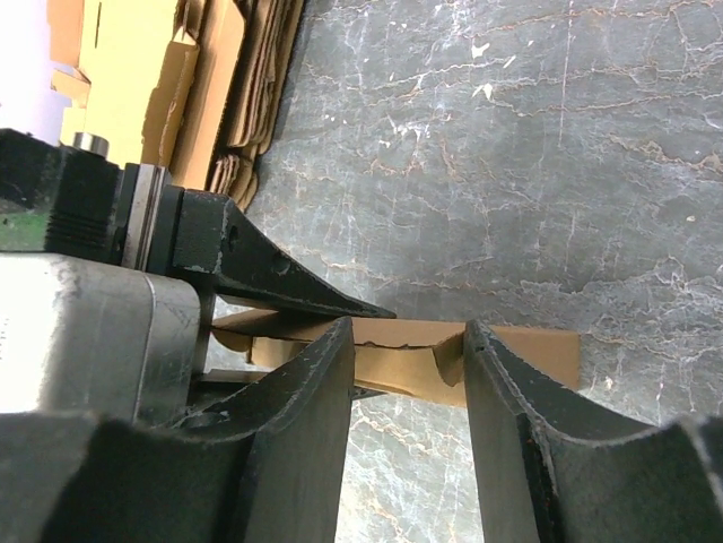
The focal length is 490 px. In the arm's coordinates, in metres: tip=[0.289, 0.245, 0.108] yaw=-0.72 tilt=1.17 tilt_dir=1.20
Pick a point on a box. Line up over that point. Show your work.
Box: pixel (409, 362)
Spot straight below the gripper: (434, 329)
Error right in the image ≈ -0.008 m
Error up in the image ≈ -0.011 m
Image right, in the arm's axes = (cos(yaw), sin(yaw)) = (cos(-0.72), sin(-0.72)) = (0.752, -0.659)
Image up, in the arm's axes = (-sin(yaw), cos(yaw)) = (0.659, 0.752)
Move = error right · image right + error up · image up = -0.008 · (0.752, -0.659) + (-0.011) · (0.659, 0.752) = (-0.013, -0.003) m
Target = tip + move = (0.289, 0.245) + (-0.013, -0.003) = (0.276, 0.242) m
Length of the move = √((-0.013)² + (-0.003)²) = 0.013 m
Lined up before moving (within 0.02 m)? 0.013 < 0.02, so yes
